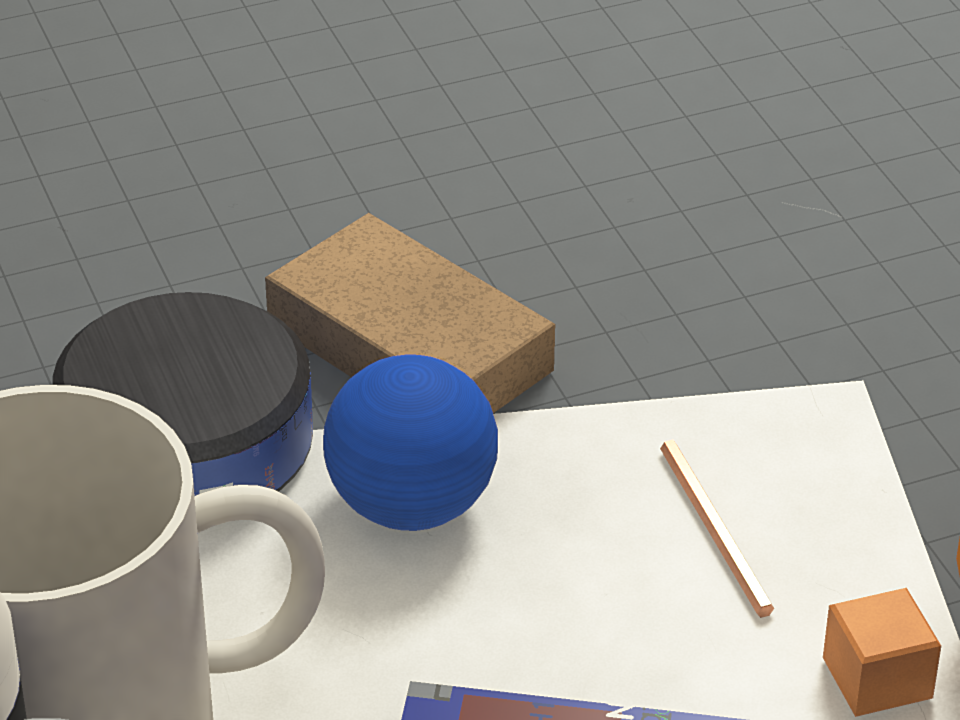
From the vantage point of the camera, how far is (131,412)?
808mm

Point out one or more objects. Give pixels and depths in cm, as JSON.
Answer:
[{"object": "cube", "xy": [881, 651], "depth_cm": 84.3}]

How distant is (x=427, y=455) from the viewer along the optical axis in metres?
0.881

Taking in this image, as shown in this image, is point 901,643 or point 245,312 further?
point 245,312

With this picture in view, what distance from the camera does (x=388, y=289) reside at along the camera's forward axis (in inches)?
38.48

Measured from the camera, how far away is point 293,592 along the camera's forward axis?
2.720ft

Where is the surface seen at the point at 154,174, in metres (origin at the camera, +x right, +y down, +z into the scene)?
(-0.123, -0.070, 1.067)

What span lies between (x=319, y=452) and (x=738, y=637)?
0.524 ft

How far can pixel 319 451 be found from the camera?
3.109 feet

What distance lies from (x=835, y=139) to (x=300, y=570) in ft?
1.170

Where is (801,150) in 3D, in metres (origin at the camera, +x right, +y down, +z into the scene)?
(0.123, -0.080, 1.080)

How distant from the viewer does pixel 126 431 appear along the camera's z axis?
814 millimetres

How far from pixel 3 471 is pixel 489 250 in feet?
0.853

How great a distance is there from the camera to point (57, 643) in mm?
760

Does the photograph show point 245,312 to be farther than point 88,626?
Yes

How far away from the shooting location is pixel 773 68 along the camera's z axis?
112.2cm

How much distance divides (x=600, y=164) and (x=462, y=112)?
0.063 meters
